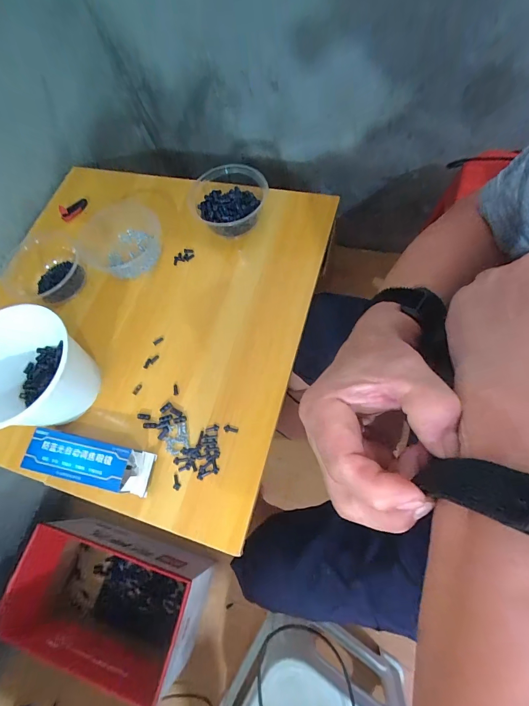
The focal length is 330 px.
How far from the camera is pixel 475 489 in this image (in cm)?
14.2

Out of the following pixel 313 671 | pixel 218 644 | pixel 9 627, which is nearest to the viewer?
pixel 313 671

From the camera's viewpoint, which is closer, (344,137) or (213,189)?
(213,189)

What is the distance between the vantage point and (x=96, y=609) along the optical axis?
0.797m

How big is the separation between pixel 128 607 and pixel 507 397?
996 millimetres

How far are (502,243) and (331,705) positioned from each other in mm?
703

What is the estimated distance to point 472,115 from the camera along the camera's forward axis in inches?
30.71

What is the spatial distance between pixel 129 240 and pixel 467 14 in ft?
2.583

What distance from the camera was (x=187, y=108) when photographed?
2.395 ft

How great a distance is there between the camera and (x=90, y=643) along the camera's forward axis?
0.716 m

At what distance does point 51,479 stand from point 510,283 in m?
0.547

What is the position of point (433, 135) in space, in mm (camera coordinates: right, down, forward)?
(416, -535, 818)

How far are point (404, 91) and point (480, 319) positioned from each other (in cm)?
82.3

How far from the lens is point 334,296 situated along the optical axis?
555 millimetres

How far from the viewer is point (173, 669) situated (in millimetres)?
690

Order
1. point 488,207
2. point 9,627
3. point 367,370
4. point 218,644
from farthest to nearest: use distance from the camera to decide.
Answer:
point 218,644, point 9,627, point 488,207, point 367,370

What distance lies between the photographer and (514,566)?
0.415 feet

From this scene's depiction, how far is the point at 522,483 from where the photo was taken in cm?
13.1

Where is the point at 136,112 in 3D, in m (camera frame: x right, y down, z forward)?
(-0.300, -0.562, 0.776)

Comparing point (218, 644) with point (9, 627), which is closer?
point (9, 627)

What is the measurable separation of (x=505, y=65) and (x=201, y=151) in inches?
28.68

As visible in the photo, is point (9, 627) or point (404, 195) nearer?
point (9, 627)

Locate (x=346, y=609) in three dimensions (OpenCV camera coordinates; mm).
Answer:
(98, 308, 398)
